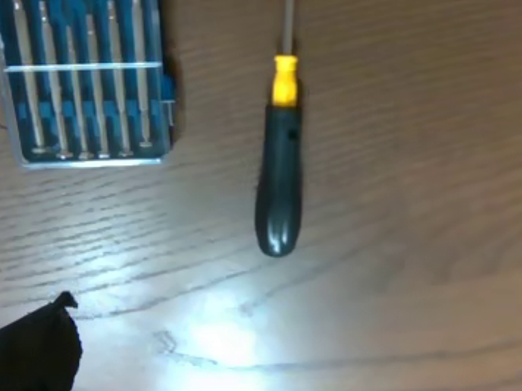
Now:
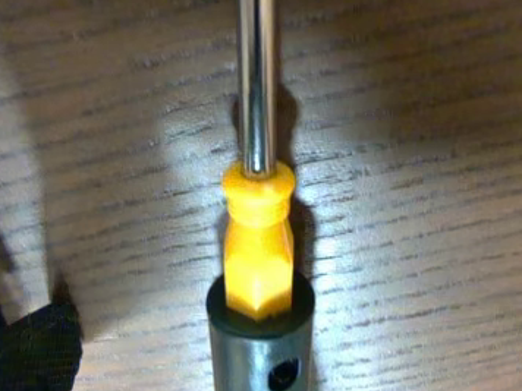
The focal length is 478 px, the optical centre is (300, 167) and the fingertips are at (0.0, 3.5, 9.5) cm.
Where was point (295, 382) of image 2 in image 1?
[297, 138]
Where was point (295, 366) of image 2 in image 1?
[297, 131]
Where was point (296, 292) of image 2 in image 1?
[298, 98]
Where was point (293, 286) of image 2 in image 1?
[297, 95]
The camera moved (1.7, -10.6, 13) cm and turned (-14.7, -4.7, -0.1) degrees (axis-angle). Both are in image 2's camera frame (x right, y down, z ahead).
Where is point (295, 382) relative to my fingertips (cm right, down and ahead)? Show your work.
Same point in image 1: (297, 138)
Lens distortion: small
Corrected for the turn = (297, 138) rotated by (14.7, 4.7, 0.1) degrees = (338, 10)
Shift in y = 10 - 382 = -372 px
Pixels from centre = 10 - 167 = -157 px
Depth = (focal length × move down - pixels from centre × move ahead) / shift = (478 × (-10.6) - (-157) × 13) / (-372) = (-5066.8 - (-2041)) / (-372) = -3025.8 / (-372) = 8.1 cm
Right of the camera = (x - centre x) × depth / focal length = (295 - 300) × 8.1 / 478 = -0.1 cm
Down from the camera = (y - centre y) × depth / focal length = (382 - 167) × 8.1 / 478 = 3.6 cm
Offset = (right, down, depth) - fingertips = (-0.1, 3.6, 8.1) - (0.0, 3.5, 9.5) = (-0.1, 0.1, -1.4) cm
Would closing now pinch that exact spot? yes
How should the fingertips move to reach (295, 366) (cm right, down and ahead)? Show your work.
Same point in image 1: (297, 131)
Lens distortion: small
Corrected for the turn = (297, 131) rotated by (14.7, 4.7, 0.1) degrees = (338, 2)
Shift in y = 2 - 366 = -364 px
Pixels from centre = 2 - 167 = -165 px
Depth = (focal length × move down - pixels from centre × move ahead) / shift = (478 × (-10.6) - (-165) × 13) / (-364) = (-5066.8 - (-2145)) / (-364) = -2921.8 / (-364) = 8.0 cm
Right of the camera = (x - centre x) × depth / focal length = (295 - 300) × 8.0 / 478 = -0.1 cm
Down from the camera = (y - centre y) × depth / focal length = (366 - 167) × 8.0 / 478 = 3.3 cm
Offset = (right, down, depth) - fingertips = (-0.1, 3.3, 8.0) - (0.0, 3.5, 9.5) = (-0.1, -0.2, -1.5) cm
Would closing now pinch that exact spot? yes
